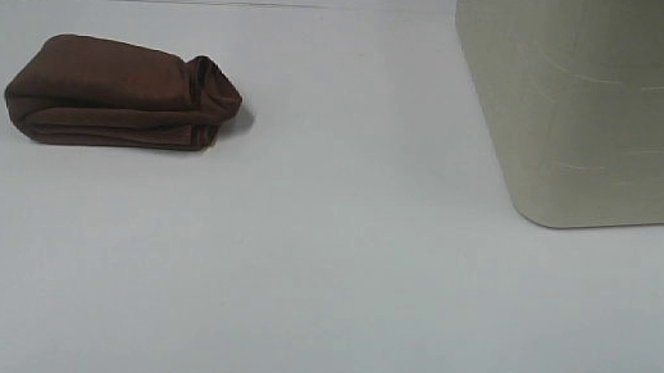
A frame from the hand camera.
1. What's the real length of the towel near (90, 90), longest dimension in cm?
approximately 18.6 cm
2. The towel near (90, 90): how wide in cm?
approximately 8.5 cm
